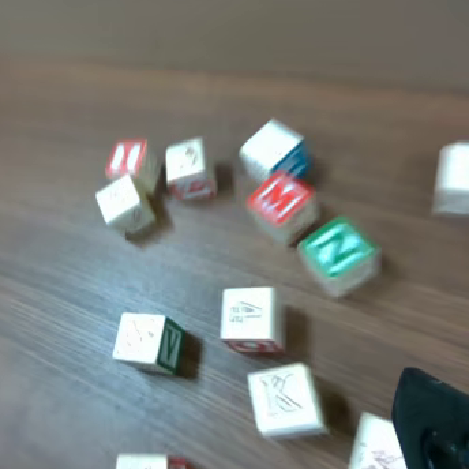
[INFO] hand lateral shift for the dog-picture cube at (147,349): left by 0.8 inches
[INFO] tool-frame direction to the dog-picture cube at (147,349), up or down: down
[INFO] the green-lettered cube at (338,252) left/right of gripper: right
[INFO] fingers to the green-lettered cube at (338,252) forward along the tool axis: 5.7 inches
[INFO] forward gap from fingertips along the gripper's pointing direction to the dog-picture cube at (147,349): 5.3 inches
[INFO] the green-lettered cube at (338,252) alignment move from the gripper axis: right by 3.4 inches, down by 1.7 inches
